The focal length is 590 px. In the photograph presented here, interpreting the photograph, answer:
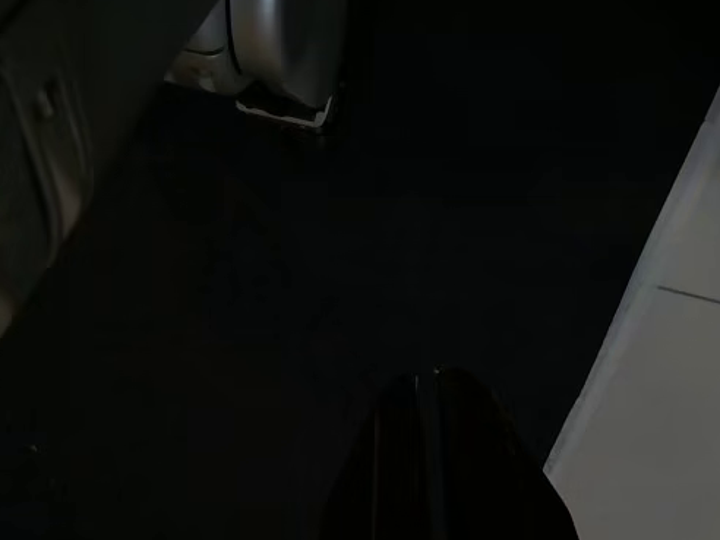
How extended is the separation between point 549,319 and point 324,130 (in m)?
0.30

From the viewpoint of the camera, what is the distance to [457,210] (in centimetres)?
57.5

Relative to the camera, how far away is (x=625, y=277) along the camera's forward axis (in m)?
0.59

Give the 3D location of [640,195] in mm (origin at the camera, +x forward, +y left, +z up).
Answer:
(566, -271, 73)

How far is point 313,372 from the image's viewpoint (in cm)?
63.1

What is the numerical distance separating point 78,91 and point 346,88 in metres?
0.41

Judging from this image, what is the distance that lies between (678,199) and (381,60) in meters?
0.32

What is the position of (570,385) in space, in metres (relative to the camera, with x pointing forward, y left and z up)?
(0.628, -0.225, -0.123)

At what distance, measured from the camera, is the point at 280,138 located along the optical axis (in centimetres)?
56.5

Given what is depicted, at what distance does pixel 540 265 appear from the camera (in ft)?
1.93

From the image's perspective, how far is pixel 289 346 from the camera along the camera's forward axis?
0.62 metres

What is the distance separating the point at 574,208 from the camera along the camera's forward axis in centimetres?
57.1

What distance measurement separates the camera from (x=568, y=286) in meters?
0.60

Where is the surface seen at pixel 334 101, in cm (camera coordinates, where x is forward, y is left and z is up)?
(54.4, 2.4, 15.5)

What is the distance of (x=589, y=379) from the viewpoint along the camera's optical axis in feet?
2.15

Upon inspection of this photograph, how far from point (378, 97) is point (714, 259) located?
1.249ft

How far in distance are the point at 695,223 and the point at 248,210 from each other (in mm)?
445

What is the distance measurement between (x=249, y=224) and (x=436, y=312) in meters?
0.21
